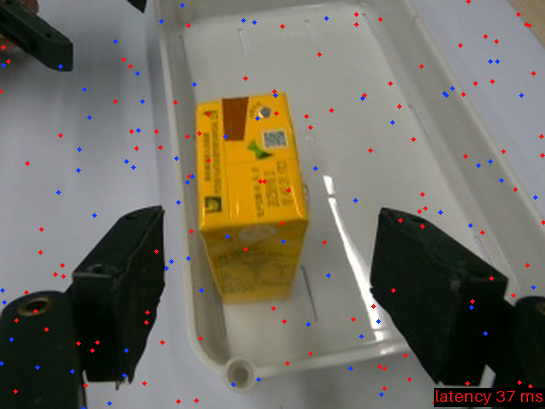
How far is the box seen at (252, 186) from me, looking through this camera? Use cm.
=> 14.0
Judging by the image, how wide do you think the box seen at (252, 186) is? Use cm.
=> 4.0
